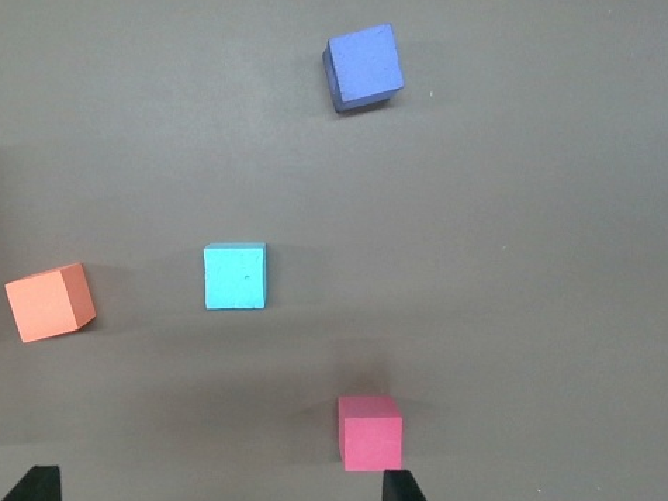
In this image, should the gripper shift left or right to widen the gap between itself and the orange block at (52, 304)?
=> right
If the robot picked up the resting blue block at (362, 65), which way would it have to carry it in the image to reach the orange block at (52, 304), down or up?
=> down
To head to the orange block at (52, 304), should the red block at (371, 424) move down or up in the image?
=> up
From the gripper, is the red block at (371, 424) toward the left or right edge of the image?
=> right
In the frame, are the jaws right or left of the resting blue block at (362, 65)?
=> left
